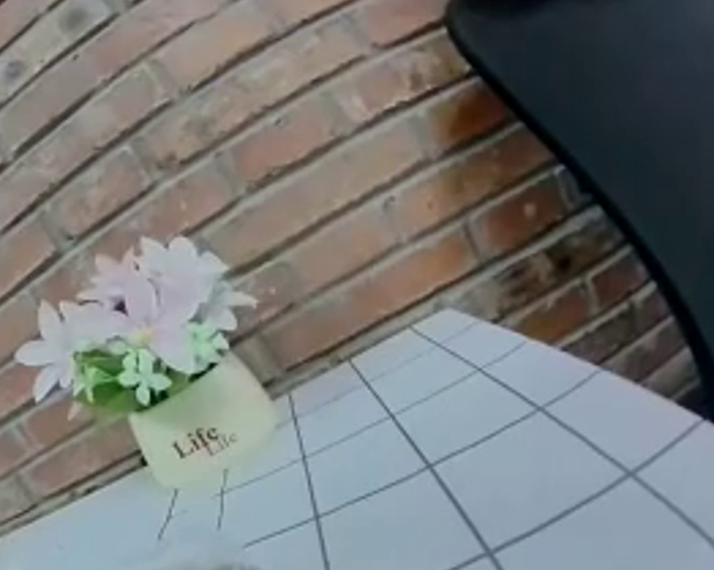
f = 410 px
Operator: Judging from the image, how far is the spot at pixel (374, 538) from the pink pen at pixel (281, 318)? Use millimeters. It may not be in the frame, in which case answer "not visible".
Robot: not visible
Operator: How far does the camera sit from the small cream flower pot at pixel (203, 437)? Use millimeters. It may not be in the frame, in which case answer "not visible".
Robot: 290 mm
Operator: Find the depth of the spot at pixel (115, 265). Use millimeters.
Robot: 289 mm
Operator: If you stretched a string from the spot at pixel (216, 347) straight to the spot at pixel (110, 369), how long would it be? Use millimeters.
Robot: 72 mm
